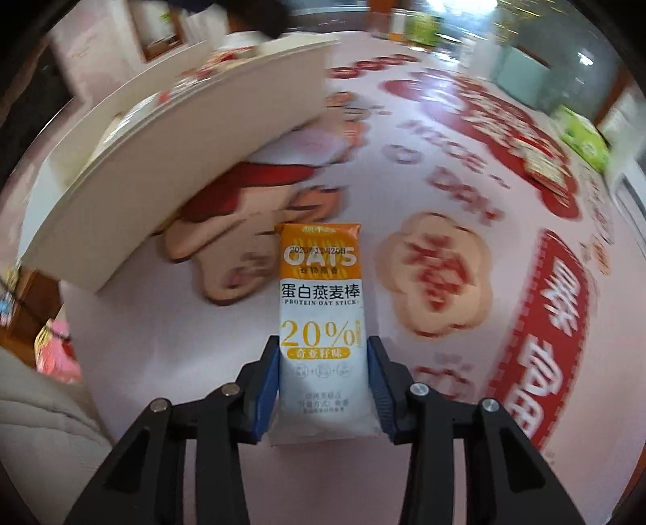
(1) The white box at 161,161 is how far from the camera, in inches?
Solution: 5.0 in
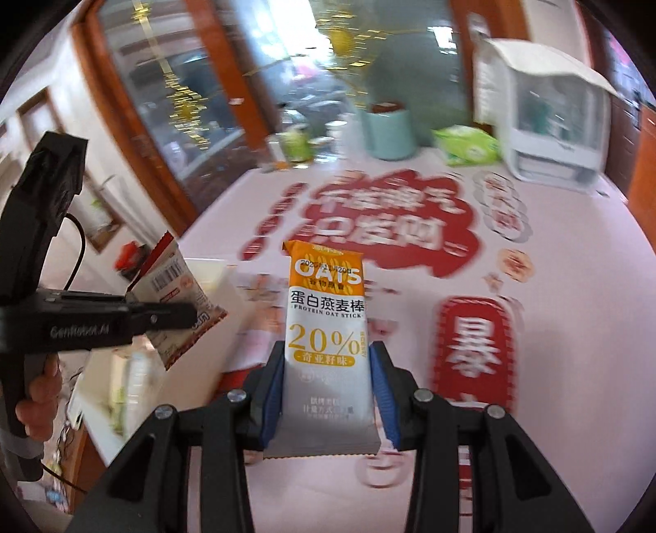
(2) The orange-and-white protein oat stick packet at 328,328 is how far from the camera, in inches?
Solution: 4.8 in
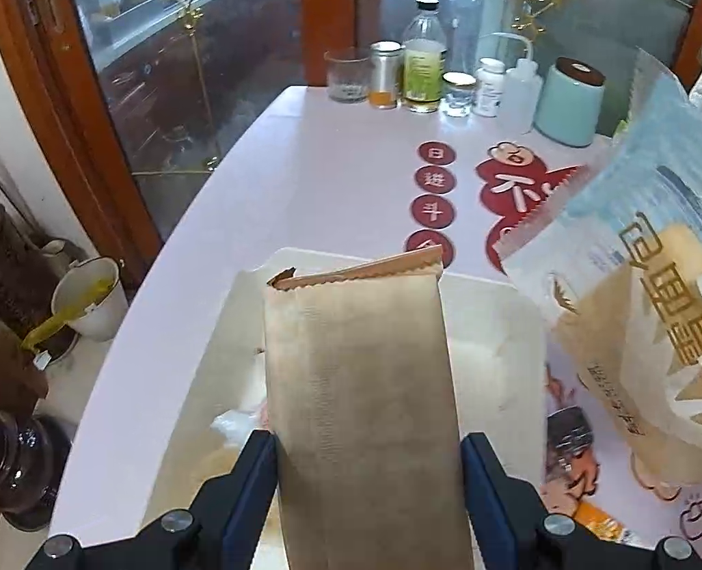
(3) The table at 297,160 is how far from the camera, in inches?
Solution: 22.8 in
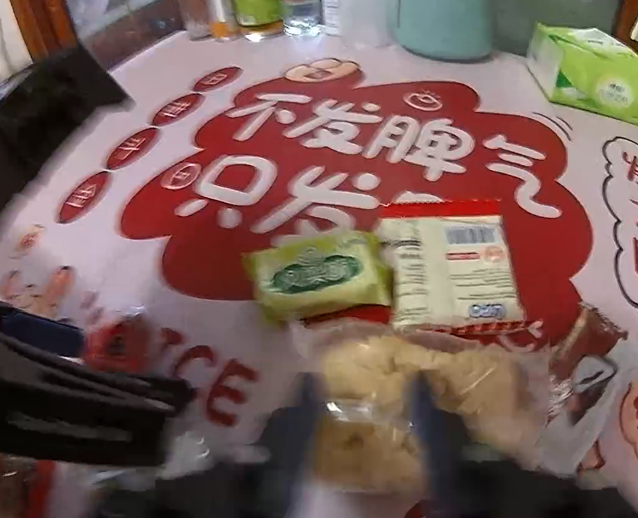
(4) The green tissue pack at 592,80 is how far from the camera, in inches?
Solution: 10.1 in
